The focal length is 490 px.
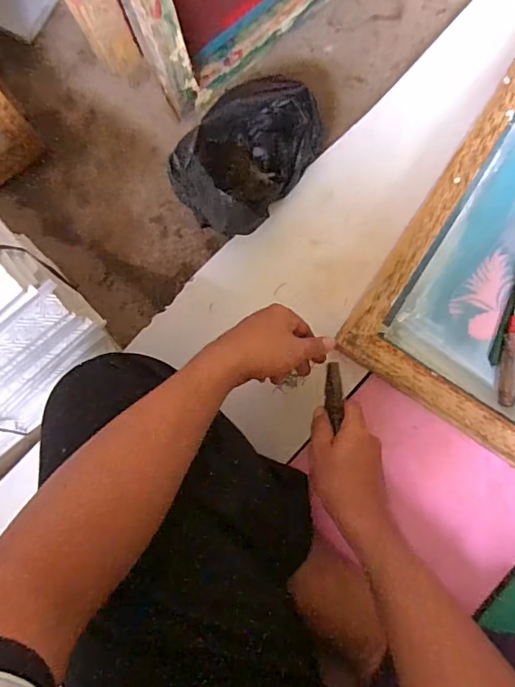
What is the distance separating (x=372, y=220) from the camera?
0.63 meters

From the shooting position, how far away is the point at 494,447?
0.56 m

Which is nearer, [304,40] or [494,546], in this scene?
[494,546]

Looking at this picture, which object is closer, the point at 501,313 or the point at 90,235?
the point at 501,313

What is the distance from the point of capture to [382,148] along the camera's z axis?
2.084ft

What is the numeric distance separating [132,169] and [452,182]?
0.41 m

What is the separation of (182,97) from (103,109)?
0.425 ft

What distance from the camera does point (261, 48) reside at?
2.144 feet

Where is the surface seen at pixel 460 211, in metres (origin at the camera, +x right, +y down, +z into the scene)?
(0.255, -0.166, 0.620)

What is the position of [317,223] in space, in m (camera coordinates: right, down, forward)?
(0.077, -0.153, 0.629)

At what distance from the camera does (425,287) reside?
613 mm

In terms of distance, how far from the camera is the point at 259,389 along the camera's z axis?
0.61 meters

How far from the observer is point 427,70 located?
64.5 centimetres

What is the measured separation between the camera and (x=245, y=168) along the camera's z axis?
592 millimetres

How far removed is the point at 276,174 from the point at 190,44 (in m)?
0.19

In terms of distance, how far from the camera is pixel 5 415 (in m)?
0.56

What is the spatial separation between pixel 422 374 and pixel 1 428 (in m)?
0.49

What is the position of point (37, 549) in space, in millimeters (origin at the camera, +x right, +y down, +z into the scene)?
(-151, 142, 339)

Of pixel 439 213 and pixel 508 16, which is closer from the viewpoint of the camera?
pixel 439 213

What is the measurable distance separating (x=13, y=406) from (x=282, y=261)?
36.1 centimetres

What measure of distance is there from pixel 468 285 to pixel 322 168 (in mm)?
235
